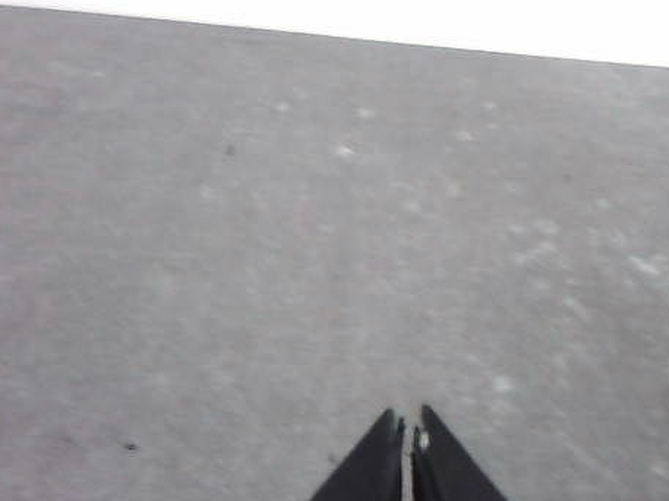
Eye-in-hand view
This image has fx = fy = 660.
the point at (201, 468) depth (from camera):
9.8 in
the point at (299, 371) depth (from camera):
11.5 in
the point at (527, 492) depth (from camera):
9.5 in
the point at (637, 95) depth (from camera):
24.6 in
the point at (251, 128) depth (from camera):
19.7 in
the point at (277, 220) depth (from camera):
15.6 in
